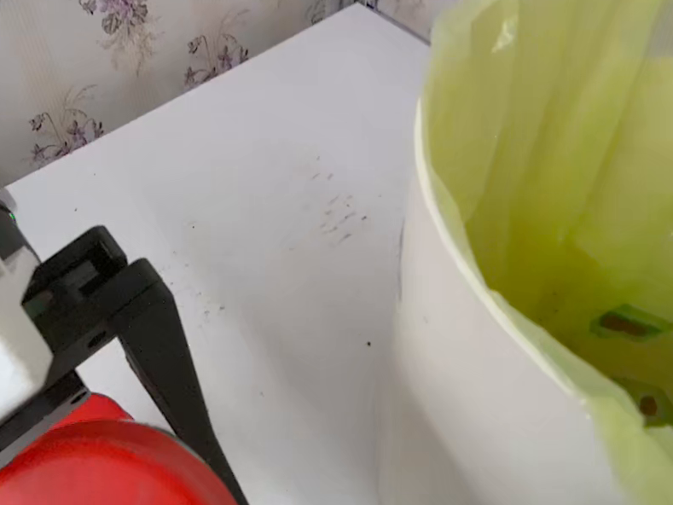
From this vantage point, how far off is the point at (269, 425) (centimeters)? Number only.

46.3

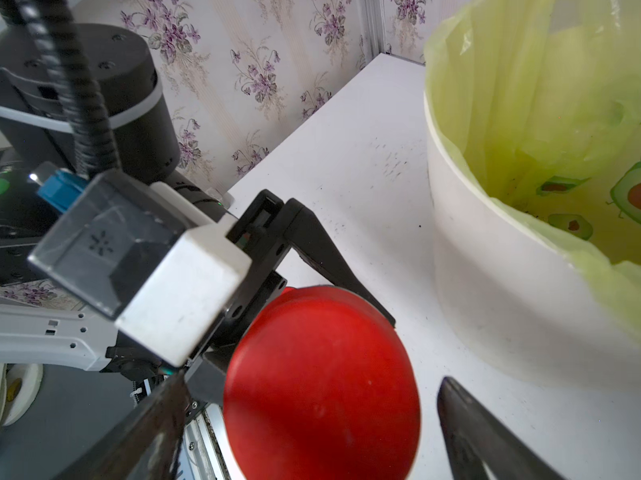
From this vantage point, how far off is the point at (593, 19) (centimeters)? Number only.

20.5

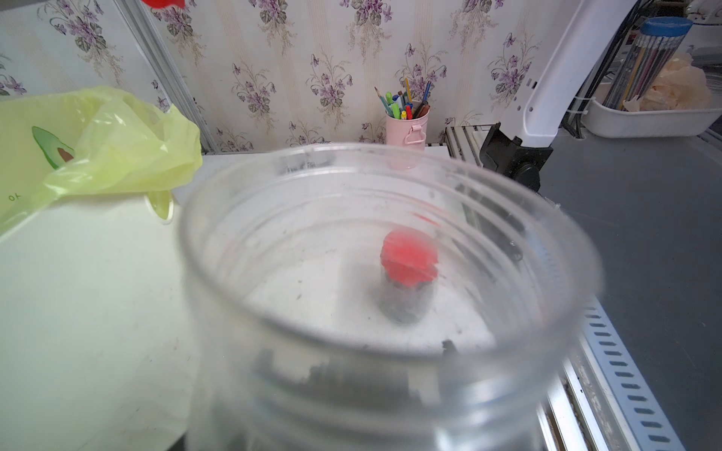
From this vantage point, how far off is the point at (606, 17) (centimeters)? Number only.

25.7

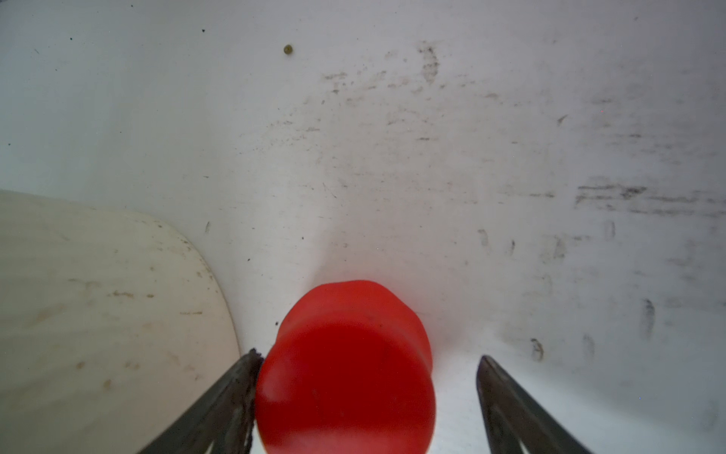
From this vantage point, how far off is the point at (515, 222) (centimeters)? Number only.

10.9

